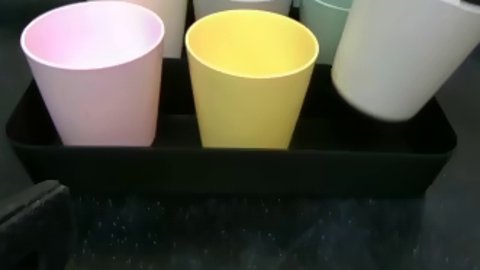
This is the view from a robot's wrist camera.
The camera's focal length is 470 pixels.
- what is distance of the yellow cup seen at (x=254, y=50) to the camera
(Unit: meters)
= 0.30
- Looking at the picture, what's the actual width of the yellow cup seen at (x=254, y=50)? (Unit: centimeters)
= 6
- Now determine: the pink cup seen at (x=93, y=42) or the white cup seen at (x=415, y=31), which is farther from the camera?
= pink cup
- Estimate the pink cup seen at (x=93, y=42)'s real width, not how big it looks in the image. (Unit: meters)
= 0.07
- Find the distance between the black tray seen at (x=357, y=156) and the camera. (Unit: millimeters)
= 264
